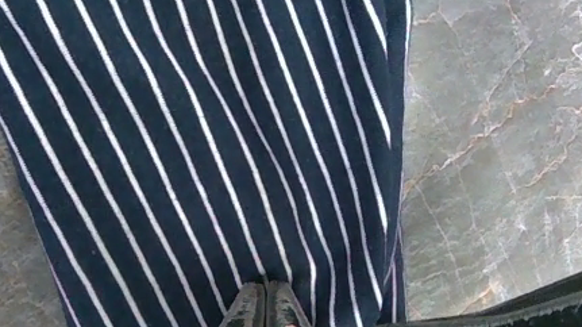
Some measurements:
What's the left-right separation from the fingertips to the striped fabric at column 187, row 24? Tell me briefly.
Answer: 0.7in to the left, more or less.
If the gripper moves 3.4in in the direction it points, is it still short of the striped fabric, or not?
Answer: no
